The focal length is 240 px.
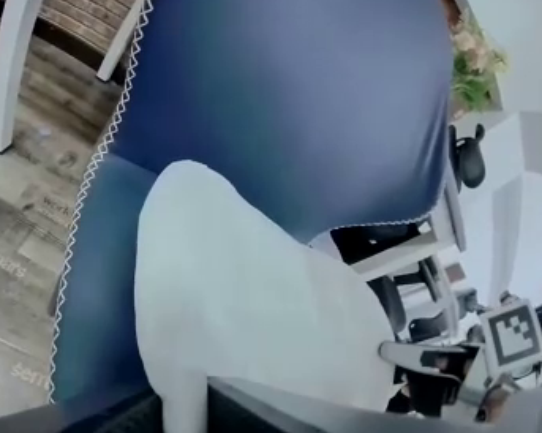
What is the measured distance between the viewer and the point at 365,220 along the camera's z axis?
1.360 feet

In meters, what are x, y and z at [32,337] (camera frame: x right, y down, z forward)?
(-0.477, 0.244, 0.282)

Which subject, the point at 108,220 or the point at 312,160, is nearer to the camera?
the point at 108,220

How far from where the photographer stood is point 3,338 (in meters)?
0.23

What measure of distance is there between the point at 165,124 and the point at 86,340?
18.7cm

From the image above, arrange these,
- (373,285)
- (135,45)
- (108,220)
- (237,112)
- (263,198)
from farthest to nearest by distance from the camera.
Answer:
(373,285) > (263,198) > (237,112) > (108,220) > (135,45)

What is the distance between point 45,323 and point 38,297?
6.2 cm

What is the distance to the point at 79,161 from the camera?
603mm

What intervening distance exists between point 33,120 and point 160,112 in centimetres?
77.5

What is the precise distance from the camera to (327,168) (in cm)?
30.8

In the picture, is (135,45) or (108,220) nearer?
(135,45)

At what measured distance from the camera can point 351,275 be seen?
278 mm

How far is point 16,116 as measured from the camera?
0.47 m

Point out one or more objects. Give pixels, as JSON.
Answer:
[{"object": "white cushion", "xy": [229, 312]}]

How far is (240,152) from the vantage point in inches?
9.79

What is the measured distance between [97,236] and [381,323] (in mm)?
320

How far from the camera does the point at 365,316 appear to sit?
0.873 ft

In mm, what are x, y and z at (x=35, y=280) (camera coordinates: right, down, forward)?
(-515, 130, 344)
